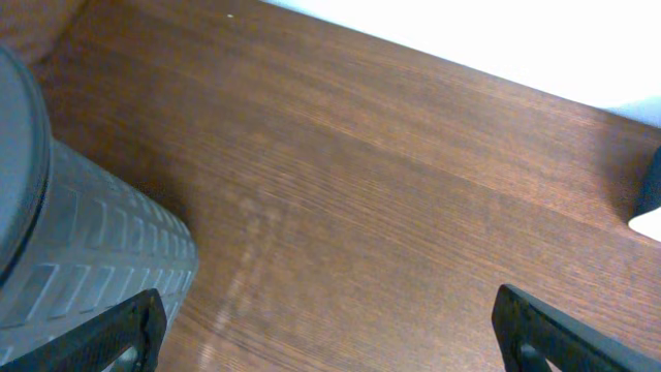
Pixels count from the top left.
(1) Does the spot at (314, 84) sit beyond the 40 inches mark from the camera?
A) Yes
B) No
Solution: B
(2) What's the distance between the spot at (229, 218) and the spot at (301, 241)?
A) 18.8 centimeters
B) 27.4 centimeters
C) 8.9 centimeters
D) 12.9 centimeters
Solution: C
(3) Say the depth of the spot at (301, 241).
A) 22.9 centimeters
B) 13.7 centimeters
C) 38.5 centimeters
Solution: C
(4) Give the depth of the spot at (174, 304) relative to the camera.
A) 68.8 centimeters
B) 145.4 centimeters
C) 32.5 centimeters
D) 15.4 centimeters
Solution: C
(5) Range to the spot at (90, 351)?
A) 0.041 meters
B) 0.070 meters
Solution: B
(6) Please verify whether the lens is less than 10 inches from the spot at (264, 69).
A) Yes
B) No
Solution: B
